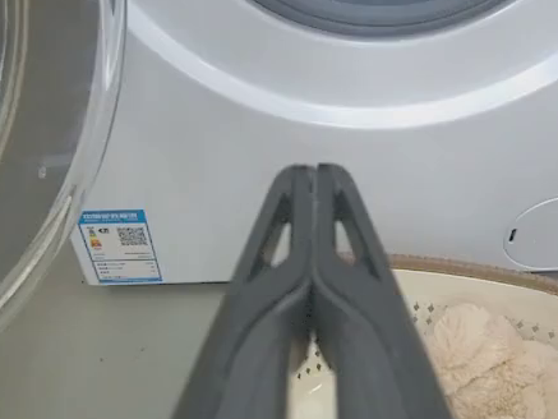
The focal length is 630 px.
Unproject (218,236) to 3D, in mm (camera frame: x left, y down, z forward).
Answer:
(61, 27, 639)

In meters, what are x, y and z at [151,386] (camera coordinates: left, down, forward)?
(0.125, 0.171, 0.640)

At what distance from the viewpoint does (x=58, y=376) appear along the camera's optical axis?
66.0 centimetres

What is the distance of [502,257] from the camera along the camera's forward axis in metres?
0.651

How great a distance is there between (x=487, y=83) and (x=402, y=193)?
13.2cm

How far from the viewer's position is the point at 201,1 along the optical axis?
1.581 feet

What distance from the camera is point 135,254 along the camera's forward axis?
661 millimetres

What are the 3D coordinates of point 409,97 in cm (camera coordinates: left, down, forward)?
(-11.2, -9.7, 53.1)

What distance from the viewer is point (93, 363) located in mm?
667

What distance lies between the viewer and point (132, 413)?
62.3 cm

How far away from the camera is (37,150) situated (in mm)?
360

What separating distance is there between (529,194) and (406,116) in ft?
0.507

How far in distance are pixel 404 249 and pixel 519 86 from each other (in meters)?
0.212

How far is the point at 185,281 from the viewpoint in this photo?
689 mm

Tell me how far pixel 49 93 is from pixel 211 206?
26.1cm

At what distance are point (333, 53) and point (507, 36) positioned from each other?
14.3 centimetres

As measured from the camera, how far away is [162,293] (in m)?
0.722

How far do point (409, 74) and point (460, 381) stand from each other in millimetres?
249
